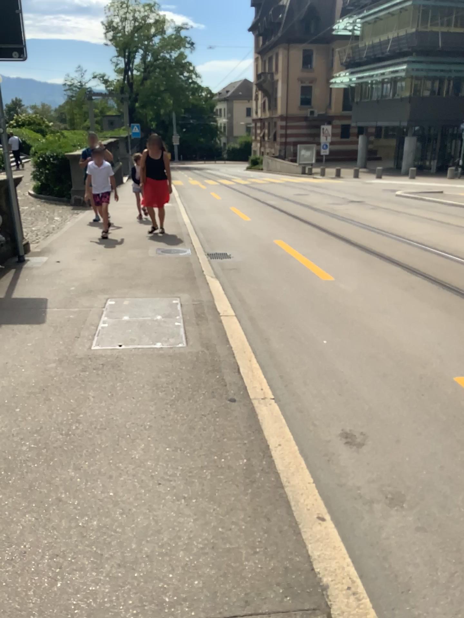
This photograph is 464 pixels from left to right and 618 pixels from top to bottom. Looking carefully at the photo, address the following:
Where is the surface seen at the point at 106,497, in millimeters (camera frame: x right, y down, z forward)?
(-545, 854, 2219)

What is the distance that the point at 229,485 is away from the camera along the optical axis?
2328mm

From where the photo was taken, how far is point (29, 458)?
97.9 inches

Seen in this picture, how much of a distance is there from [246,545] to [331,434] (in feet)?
3.52

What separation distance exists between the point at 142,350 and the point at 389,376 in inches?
72.3

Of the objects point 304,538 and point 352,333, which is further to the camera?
point 352,333

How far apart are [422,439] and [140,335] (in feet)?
7.63

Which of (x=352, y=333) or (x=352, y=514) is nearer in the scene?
(x=352, y=514)

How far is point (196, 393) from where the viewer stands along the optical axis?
126 inches

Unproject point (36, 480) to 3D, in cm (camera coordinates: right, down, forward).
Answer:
(-89, 82, 233)

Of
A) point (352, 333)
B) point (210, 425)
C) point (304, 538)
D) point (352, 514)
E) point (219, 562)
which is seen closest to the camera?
point (219, 562)

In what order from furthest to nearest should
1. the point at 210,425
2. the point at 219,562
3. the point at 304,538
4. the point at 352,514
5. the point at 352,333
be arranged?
the point at 352,333 → the point at 210,425 → the point at 352,514 → the point at 304,538 → the point at 219,562

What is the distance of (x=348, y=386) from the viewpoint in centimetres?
350

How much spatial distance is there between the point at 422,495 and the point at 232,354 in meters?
1.78

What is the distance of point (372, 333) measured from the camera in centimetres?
442

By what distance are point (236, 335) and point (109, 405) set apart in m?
1.47

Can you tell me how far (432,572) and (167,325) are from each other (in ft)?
9.61

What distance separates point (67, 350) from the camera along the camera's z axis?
3.87 meters

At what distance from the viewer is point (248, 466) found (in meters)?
2.48

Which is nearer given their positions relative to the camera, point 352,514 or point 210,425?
point 352,514

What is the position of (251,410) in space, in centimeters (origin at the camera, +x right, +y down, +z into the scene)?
(12, 65, 303)

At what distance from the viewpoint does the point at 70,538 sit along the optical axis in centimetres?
198

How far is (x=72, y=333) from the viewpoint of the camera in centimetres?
425
